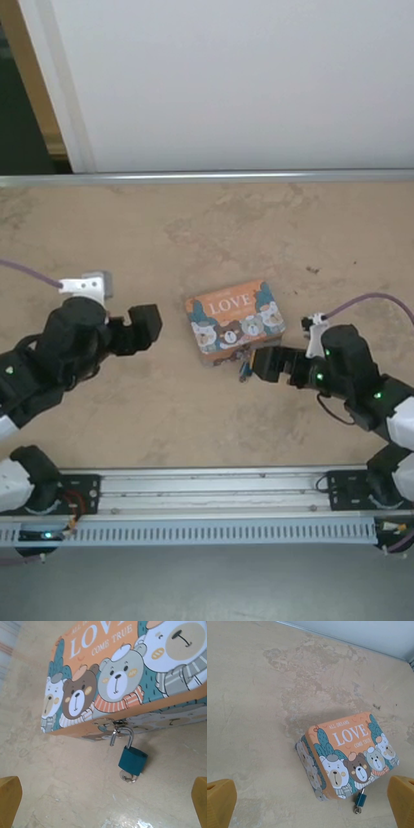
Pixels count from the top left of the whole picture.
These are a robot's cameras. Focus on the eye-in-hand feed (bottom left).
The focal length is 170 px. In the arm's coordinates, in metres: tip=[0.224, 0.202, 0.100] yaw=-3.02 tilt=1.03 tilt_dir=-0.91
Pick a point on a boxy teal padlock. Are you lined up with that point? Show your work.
Boxy teal padlock: pixel (133, 760)
Where the gripper would land if lowered straight down: (168, 785)
Error right in the image ≈ -0.024 m
Error up in the image ≈ 0.023 m
Image right, in the arm's axes = (cos(yaw), sin(yaw)) = (cos(-3.02), sin(-3.02)) = (-0.993, -0.121)
Image up, in the arm's axes = (-sin(yaw), cos(yaw)) = (0.121, -0.993)
Move = error right * image right + error up * image up = -0.024 * (-0.993, -0.121) + 0.023 * (0.121, -0.993) = (0.027, -0.020) m
Goal = tip + move = (0.224, 0.202) + (0.027, -0.020) = (0.251, 0.182) m
Distance to move = sqrt(0.027^2 + (-0.020)^2) = 0.034 m
Lined up (within 0.02 m)? 0.034 >= 0.02, so no
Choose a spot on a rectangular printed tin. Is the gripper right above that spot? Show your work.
Rectangular printed tin: pixel (140, 672)
Where the gripper would land if lowered straight down: (168, 785)
Error right in the image ≈ 0.019 m, after correcting for the viewing angle (in raw pixels, the point is left of the landing spot)
Error up in the image ≈ 0.072 m
Image right, in the arm's axes = (cos(yaw), sin(yaw)) = (cos(-3.02), sin(-3.02)) = (-0.993, -0.121)
Image up, in the arm's axes = (-sin(yaw), cos(yaw)) = (0.121, -0.993)
Move = error right * image right + error up * image up = 0.019 * (-0.993, -0.121) + 0.072 * (0.121, -0.993) = (-0.010, -0.074) m
Goal = tip + move = (0.224, 0.202) + (-0.010, -0.074) = (0.214, 0.128) m
Distance to move = sqrt((-0.010)^2 + (-0.074)^2) = 0.075 m
Lined up (within 0.02 m)? 0.075 >= 0.02, so no
